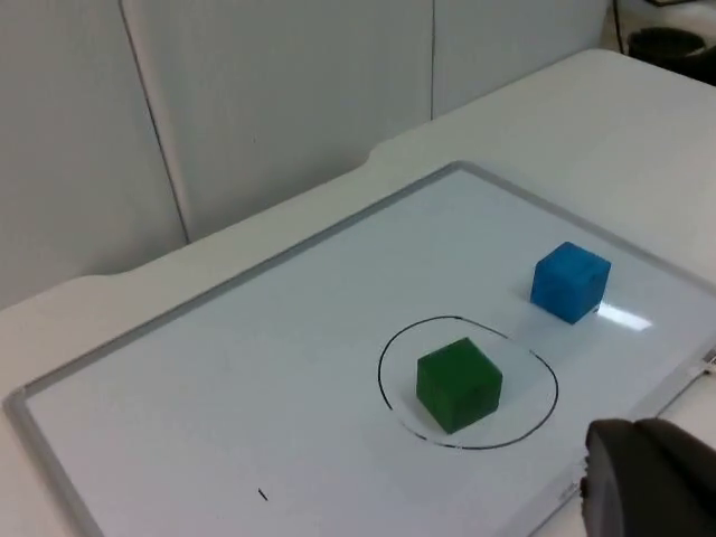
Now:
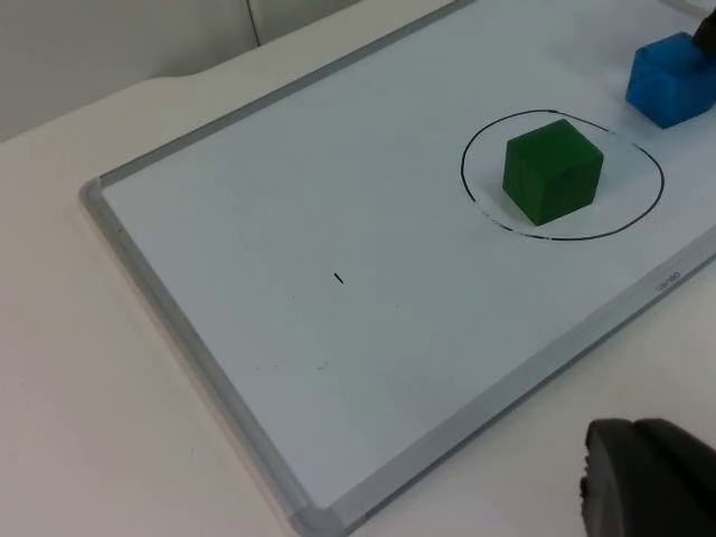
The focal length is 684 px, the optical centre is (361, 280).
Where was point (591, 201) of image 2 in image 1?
[495, 409]
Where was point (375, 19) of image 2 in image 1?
[297, 220]
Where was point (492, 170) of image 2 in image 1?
[406, 376]
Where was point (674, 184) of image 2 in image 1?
[567, 392]
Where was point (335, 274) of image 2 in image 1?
[259, 490]
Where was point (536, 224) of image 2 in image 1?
[448, 432]
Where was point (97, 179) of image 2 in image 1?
[22, 389]
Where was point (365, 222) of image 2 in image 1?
[289, 432]
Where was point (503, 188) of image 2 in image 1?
[417, 397]
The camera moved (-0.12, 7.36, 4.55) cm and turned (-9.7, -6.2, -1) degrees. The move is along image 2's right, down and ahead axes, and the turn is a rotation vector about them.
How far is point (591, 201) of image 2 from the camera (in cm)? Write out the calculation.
In image 1: (495, 409)
Lens distortion: small
Without the rotation = (495, 409) rotated by (9.7, 6.2, 1) degrees = (570, 296)
Parallax in y = 296 - 201 = 95 px
Pixels from centre = 296 - 280 = 16 px
Depth = (focal length · move down - pixels from centre · move ahead) / parallax = (684 · 7.36 - 16 · 4.55) / 95 = (5034.24 - 72.8) / 95 = 4961.44 / 95 = 52.2 cm
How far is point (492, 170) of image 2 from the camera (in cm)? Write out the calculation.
In image 1: (406, 376)
Lens distortion: small
Without the rotation = (406, 376) rotated by (9.7, 6.2, 1) degrees = (480, 261)
Parallax in y = 261 - 170 = 91 px
Pixels from centre = 261 - 280 = -19 px
Depth = (focal length · move down - pixels from centre · move ahead) / parallax = (684 · 7.36 - (-19) · 4.55) / 91 = (5034.24 - (-86.45)) / 91 = 5120.69 / 91 = 56.3 cm
